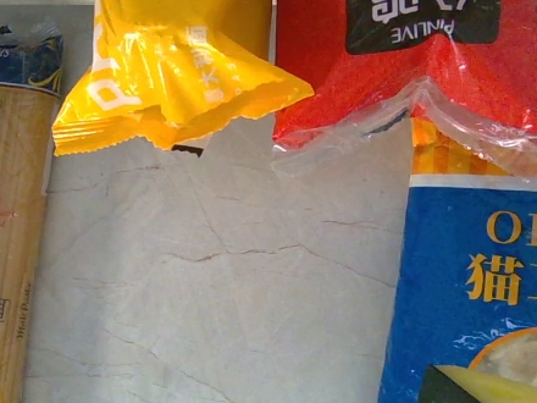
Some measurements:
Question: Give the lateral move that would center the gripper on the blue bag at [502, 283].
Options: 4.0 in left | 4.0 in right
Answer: 4.0 in right

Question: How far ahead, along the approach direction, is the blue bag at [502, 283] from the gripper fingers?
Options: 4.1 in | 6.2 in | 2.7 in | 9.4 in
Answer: 2.7 in

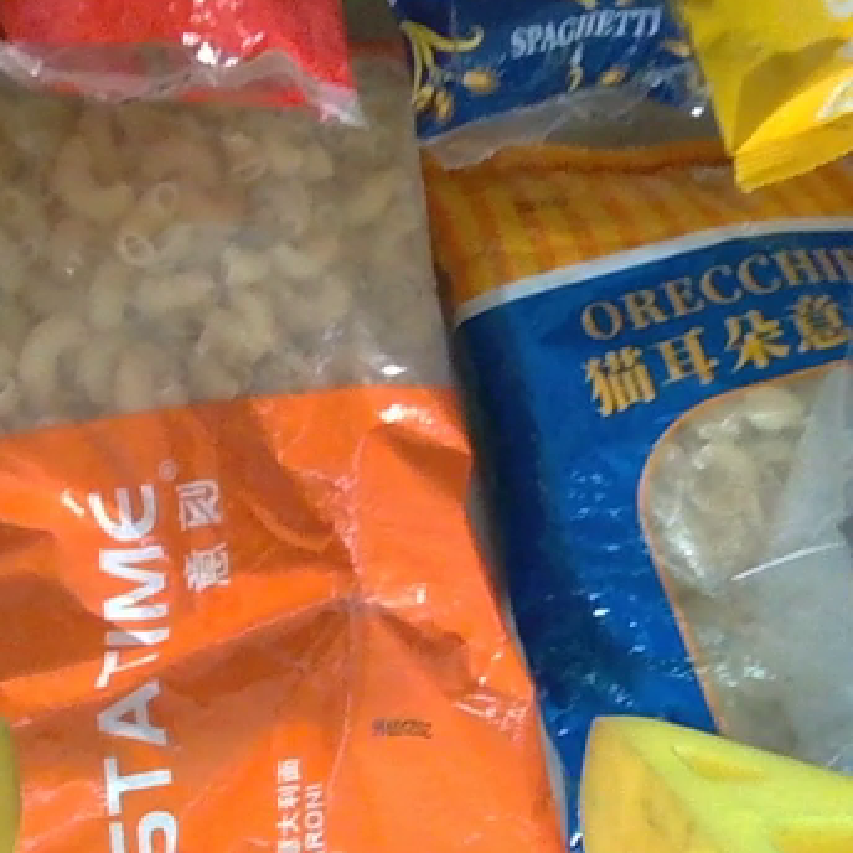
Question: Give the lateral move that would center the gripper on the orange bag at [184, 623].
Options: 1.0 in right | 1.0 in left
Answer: 1.0 in left

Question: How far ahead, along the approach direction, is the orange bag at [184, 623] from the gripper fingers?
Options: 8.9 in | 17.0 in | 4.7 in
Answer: 4.7 in

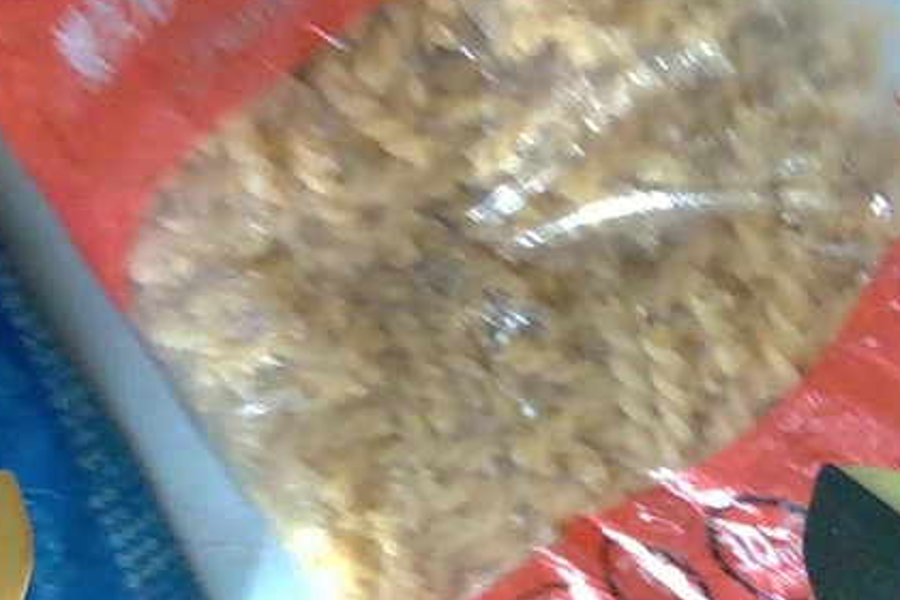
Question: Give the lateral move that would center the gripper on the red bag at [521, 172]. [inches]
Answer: 0.7 in right.

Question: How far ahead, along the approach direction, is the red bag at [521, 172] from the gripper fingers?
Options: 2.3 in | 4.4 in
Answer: 2.3 in

